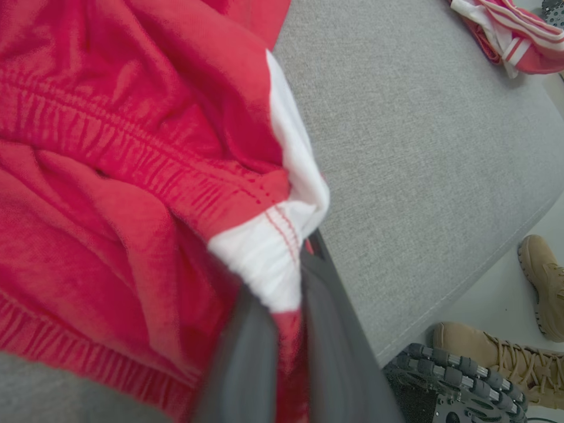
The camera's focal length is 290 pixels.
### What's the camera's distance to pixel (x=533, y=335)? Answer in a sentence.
The distance between the lens and pixel (x=533, y=335) is 67.4 centimetres.

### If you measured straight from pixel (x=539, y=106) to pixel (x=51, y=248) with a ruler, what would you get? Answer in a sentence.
The distance from pixel (x=539, y=106) to pixel (x=51, y=248) is 48.0 centimetres.

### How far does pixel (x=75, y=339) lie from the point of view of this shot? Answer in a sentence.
The estimated depth of pixel (x=75, y=339) from the camera is 8.9 centimetres.

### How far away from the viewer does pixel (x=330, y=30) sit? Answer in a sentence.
As far as I can tell, pixel (x=330, y=30) is 18.3 centimetres from the camera.

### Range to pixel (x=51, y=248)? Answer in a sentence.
Along the camera's viewing axis, pixel (x=51, y=248) is 8.9 centimetres out.

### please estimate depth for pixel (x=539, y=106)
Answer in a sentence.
The z-distance from the camera to pixel (x=539, y=106) is 33.3 centimetres.

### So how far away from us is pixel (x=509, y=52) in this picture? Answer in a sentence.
From the lens, pixel (x=509, y=52) is about 27.3 centimetres away.

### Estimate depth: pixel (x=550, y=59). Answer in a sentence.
In camera coordinates, pixel (x=550, y=59) has a depth of 25.6 centimetres.

